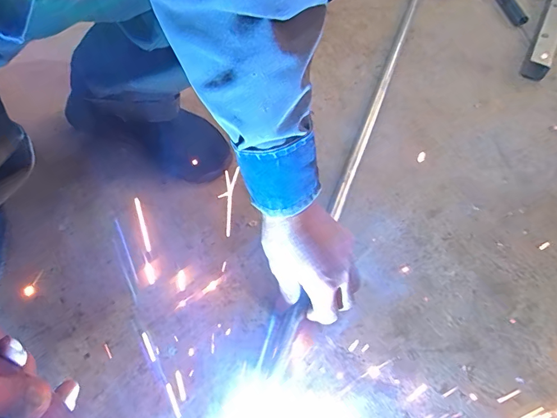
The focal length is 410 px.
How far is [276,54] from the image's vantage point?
281 millimetres

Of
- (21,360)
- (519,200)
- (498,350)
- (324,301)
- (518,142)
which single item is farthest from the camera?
(518,142)

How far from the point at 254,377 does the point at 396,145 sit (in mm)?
412

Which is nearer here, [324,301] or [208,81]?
[208,81]

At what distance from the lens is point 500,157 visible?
67.1 centimetres

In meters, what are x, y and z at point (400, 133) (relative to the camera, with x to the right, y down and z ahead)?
(0.190, -0.122, 0.691)

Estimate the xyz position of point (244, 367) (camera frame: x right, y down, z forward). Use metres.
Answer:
(-0.039, 0.165, 0.449)

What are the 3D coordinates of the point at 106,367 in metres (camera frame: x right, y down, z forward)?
(-0.181, 0.164, 0.424)

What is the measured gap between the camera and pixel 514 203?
0.617 meters

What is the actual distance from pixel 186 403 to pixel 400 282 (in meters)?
0.282

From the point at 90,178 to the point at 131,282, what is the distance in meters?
0.179

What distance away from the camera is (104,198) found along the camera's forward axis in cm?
54.6

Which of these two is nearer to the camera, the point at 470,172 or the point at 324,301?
the point at 324,301

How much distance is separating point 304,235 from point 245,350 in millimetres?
147

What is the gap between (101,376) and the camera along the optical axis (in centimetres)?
41.9

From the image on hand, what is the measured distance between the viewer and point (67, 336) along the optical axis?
43.7 cm

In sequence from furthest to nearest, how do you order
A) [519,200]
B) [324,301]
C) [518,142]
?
1. [518,142]
2. [519,200]
3. [324,301]

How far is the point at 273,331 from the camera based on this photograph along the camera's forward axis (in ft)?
1.540

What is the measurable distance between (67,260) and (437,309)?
44.3cm

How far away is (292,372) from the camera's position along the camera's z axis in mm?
453

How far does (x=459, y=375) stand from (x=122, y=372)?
1.141ft

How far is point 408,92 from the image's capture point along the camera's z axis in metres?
0.765

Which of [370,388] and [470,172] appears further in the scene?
[470,172]
